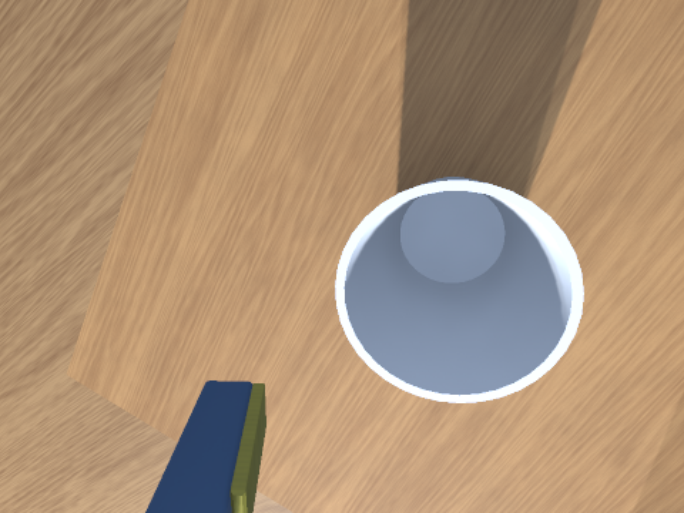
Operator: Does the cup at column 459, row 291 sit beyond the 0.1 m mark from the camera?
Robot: Yep
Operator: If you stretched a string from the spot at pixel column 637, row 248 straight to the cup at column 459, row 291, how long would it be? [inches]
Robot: 2.9 in
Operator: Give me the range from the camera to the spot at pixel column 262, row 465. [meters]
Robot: About 0.286 m from the camera.
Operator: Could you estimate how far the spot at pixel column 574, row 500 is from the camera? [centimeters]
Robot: 25.1 cm or so.
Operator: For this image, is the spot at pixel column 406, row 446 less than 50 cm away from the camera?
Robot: Yep
